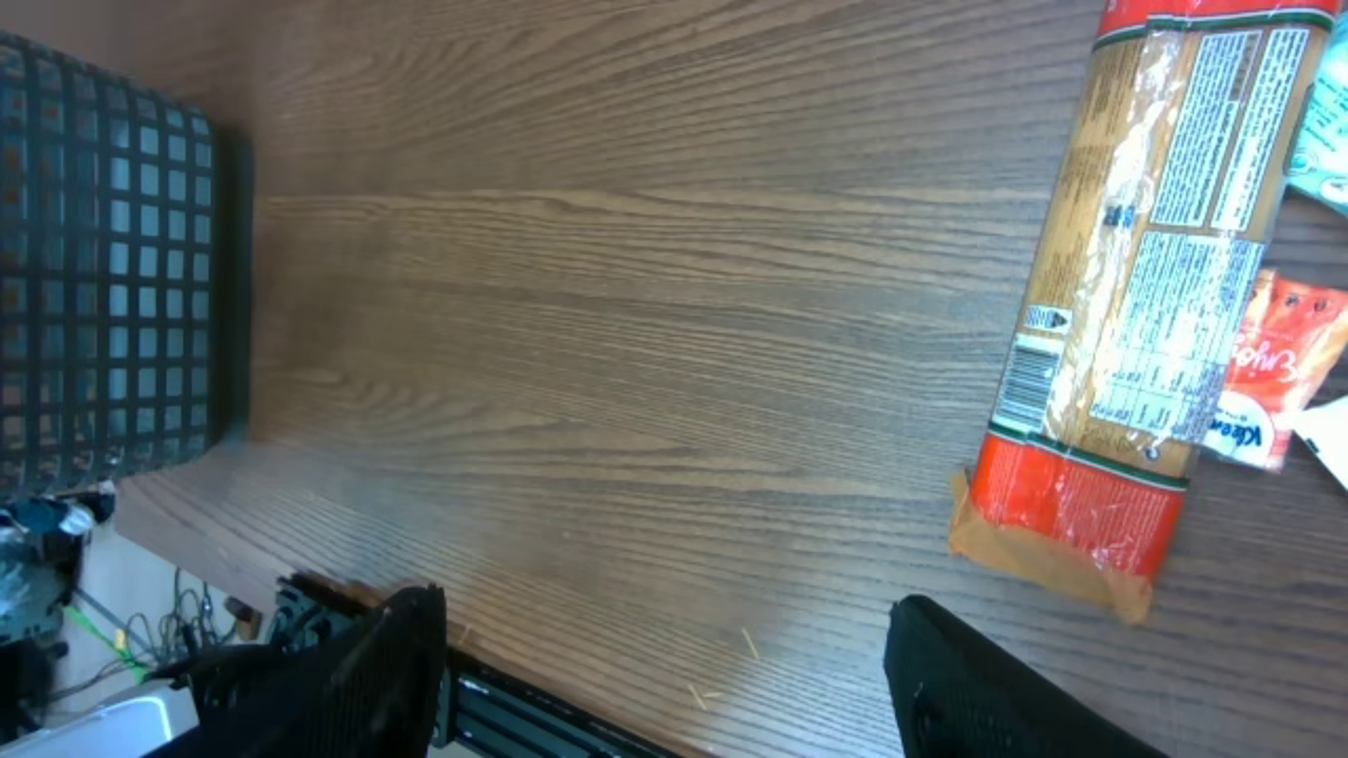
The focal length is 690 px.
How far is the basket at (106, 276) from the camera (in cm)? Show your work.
True span ≈ 35.1 cm
Edge pixels: (125, 78), (125, 474)
Span in pixels = 474 - 78 = 396 px
Distance from the camera = focal length * true span / span in pixels = 690 * 35.1 / 396 = 61.2 cm
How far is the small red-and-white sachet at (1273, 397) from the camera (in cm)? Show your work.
True span ≈ 7.5 cm
Edge pixels: (1251, 466), (1310, 284)
Span in pixels = sqrt((1310 - 1251)^2 + (466 - 284)^2) = 191 px
Distance from the camera = focal length * true span / span in pixels = 690 * 7.5 / 191 = 27.1 cm
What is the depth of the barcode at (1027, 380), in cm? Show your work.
True span ≈ 4.2 cm
Edge pixels: (1015, 427), (1039, 338)
Span in pixels = sqrt((1039 - 1015)^2 + (427 - 338)^2) = 92 px
Distance from the camera = focal length * true span / span in pixels = 690 * 4.2 / 92 = 31.5 cm
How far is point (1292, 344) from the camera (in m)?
0.265
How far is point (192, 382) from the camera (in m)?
0.652
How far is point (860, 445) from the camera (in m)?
0.384
